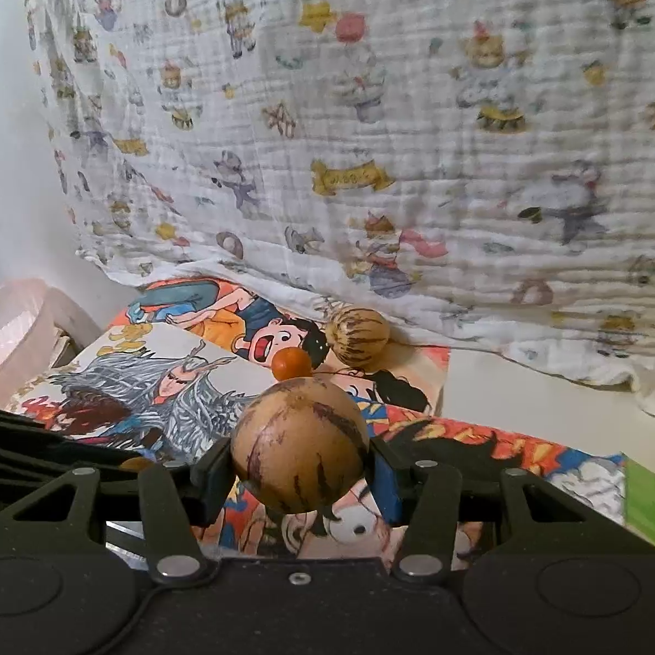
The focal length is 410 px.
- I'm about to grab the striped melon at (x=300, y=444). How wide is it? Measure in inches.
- 1.7 inches
